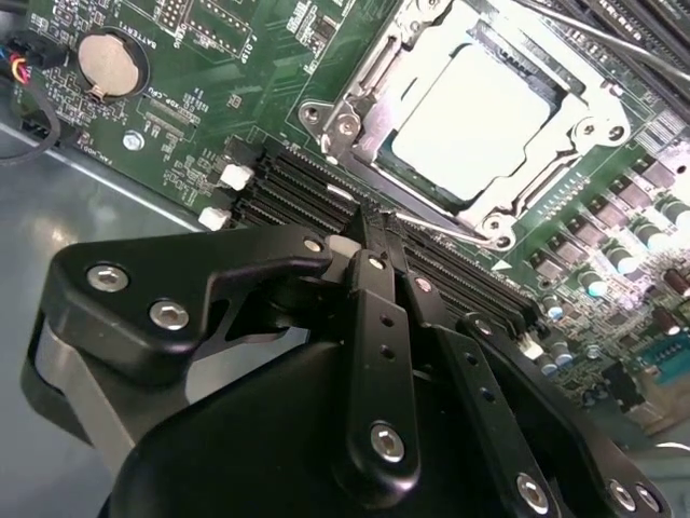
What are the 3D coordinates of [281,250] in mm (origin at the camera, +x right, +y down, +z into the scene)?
(-14, -1, 102)

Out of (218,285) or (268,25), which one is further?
(268,25)

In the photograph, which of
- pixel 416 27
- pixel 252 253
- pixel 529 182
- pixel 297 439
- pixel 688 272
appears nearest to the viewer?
pixel 297 439

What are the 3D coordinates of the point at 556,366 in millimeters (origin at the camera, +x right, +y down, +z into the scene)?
(104, 53, 207)

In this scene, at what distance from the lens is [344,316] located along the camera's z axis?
0.10 metres

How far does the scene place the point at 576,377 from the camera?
0.731 feet

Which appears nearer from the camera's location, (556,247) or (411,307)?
(411,307)

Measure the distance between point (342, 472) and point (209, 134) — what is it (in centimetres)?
13.5

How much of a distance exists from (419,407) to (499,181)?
10.3 cm

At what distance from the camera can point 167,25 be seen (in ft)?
0.46

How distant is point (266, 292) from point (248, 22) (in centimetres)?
9.2

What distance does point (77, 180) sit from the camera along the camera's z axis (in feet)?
0.52

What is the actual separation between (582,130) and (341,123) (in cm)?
8.3

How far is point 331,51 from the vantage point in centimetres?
14.2

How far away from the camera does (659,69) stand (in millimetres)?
138

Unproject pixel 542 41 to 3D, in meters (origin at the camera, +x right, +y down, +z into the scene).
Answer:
(0.064, -0.069, 0.135)

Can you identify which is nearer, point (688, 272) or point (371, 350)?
point (371, 350)

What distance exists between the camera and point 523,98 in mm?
139

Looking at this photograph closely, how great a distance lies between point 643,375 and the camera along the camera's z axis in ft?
0.68

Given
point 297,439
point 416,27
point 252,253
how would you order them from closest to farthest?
point 297,439 < point 252,253 < point 416,27

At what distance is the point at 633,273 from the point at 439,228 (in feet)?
0.29

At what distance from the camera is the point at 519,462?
6.9 cm
